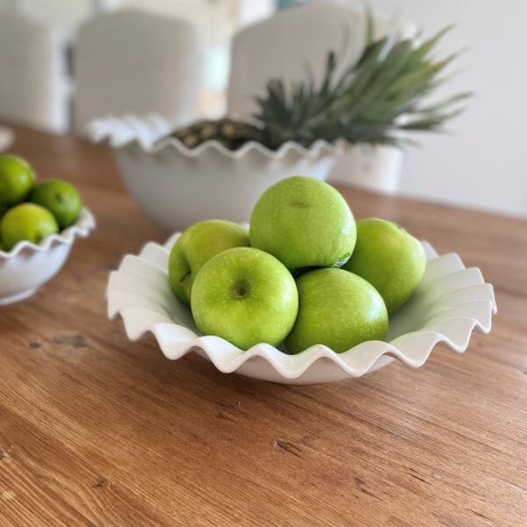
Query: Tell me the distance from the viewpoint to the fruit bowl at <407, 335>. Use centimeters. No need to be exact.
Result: 67 cm
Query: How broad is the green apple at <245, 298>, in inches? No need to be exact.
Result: 3 in
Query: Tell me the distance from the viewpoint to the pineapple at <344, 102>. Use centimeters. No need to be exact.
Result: 108 cm
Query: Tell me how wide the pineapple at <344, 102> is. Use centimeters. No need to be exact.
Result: 11 cm
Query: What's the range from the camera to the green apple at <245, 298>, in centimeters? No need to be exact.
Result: 67 cm
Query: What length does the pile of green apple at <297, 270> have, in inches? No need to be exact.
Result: 8 in
